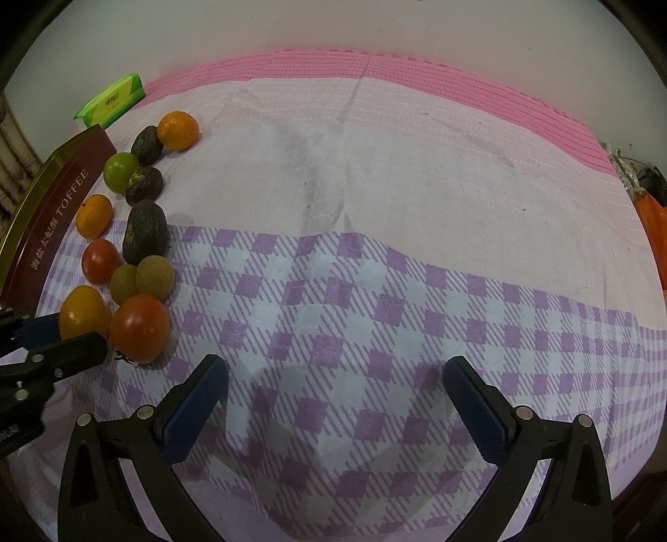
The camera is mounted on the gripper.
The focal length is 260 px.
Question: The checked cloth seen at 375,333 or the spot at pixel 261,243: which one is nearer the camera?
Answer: The checked cloth seen at 375,333.

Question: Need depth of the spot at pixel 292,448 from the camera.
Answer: Approximately 8.5 cm.

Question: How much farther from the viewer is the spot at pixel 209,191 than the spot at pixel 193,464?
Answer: Approximately 6.8 cm.

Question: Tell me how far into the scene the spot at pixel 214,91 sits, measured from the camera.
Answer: Approximately 23.8 cm.

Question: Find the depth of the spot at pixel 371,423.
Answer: Approximately 9.3 cm.

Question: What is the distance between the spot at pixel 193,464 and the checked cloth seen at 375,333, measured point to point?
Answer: Approximately 11.2 cm.

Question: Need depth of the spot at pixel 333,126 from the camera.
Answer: Approximately 18.2 cm.

